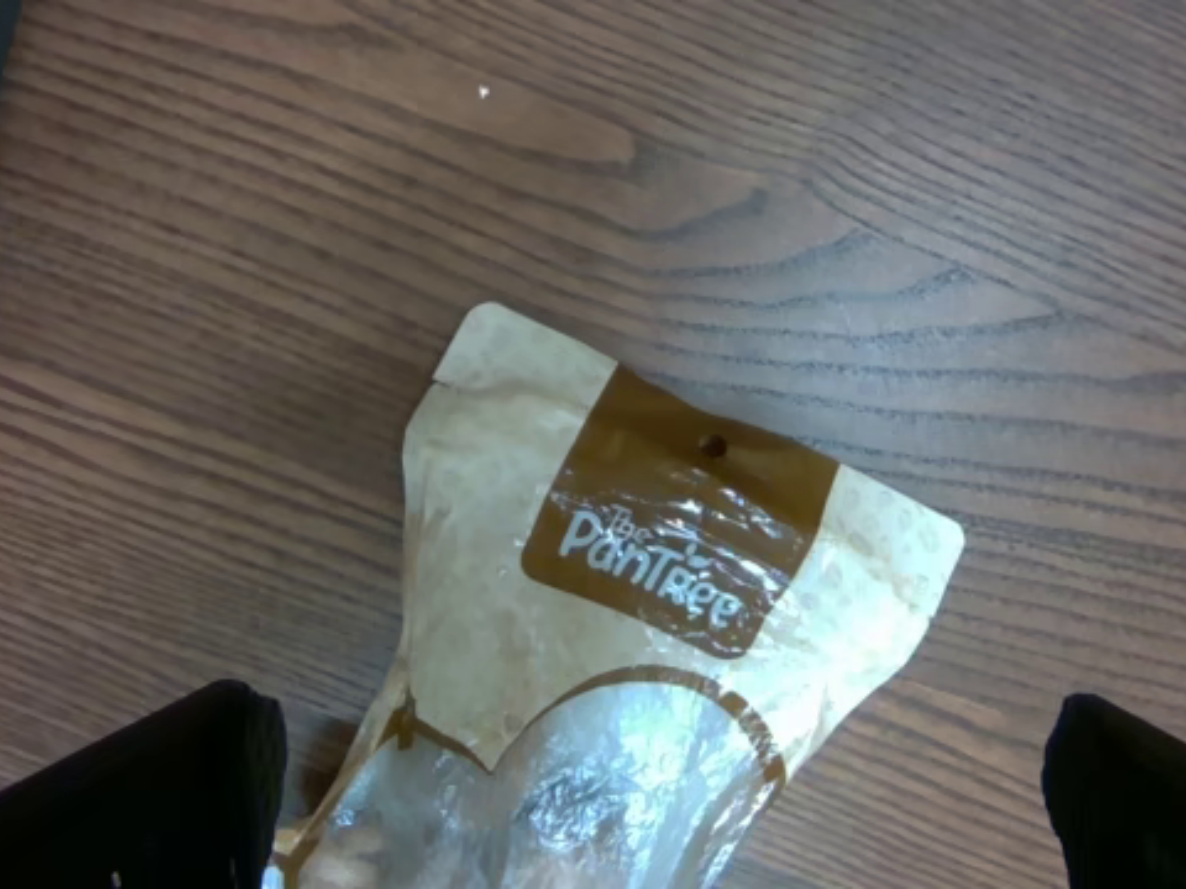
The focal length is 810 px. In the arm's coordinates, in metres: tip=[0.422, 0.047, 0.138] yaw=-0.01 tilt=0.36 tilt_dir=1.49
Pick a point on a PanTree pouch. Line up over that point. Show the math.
PanTree pouch: at (673, 581)
Spot straight below the gripper: (642, 529)
Gap right in the image ~ 0.008 m
Gap up in the image ~ -0.015 m
Image right, in the arm's axes = (cos(yaw), sin(yaw)) = (cos(-0.01), sin(-0.01)) = (1.000, -0.010)
Image up, in the arm's axes = (-sin(yaw), cos(yaw)) = (0.010, 1.000)
Move = gap right * image right + gap up * image up = 0.008 * (1.000, -0.010) + (-0.015) * (0.010, 1.000) = (0.008, -0.015) m
New position = tip + move = (0.422, 0.047) + (0.008, -0.015) = (0.430, 0.032) m
Length of the move = sqrt(0.008**2 + (-0.015)**2) = 0.017 m
Lined up before the move (within 0.02 m)? 0.017 < 0.02, so yes
